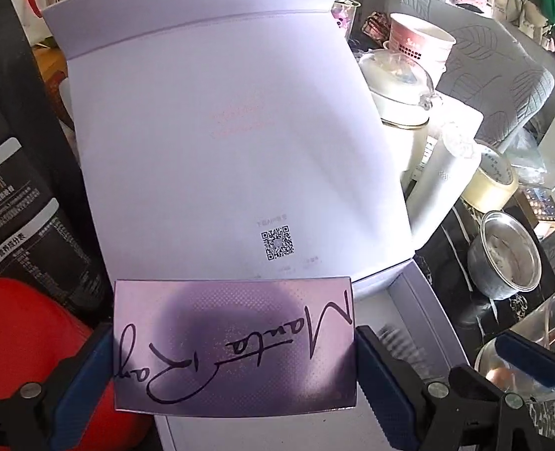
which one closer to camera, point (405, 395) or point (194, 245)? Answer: Point (405, 395) is nearer.
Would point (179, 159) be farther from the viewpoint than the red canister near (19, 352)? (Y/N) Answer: Y.
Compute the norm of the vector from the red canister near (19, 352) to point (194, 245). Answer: I'd say 122 mm.
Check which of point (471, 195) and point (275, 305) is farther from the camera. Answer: That's point (471, 195).
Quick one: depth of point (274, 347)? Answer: 100 mm, roughly.
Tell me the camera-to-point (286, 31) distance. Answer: I'd say 210 mm.
